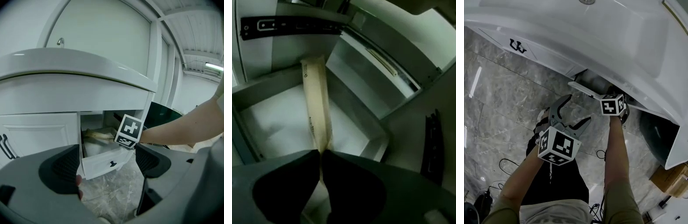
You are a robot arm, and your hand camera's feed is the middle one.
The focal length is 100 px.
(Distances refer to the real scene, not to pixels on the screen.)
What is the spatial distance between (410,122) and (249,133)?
0.346 m

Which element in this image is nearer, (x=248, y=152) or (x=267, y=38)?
(x=248, y=152)

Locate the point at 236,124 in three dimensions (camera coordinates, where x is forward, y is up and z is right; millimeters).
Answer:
(81, -18, -118)

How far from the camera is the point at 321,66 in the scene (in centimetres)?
14.2

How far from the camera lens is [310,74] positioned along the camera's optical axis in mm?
131

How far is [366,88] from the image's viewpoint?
0.471 meters

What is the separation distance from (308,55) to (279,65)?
2.78 inches

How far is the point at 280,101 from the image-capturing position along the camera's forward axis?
19.6 cm

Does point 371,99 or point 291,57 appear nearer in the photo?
point 291,57

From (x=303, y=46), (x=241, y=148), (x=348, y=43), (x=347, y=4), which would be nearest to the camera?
(x=241, y=148)

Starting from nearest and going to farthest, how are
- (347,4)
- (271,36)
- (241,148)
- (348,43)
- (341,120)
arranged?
(241,148), (271,36), (341,120), (347,4), (348,43)

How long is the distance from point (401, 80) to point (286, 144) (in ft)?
1.750

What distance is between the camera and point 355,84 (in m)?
0.451

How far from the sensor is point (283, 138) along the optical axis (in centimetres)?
17.1

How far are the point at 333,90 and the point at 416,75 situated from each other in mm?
303

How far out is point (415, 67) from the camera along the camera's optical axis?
1.058 feet

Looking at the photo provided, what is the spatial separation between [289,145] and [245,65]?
0.518 feet

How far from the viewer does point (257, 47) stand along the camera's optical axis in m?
0.101

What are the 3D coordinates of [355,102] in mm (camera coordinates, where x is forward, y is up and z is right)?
(237, 21, 26)

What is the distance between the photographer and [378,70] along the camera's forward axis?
1.395ft

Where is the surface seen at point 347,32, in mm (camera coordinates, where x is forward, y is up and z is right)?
(485, 423, 39)

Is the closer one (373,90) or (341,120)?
(341,120)

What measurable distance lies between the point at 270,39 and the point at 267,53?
0.084ft
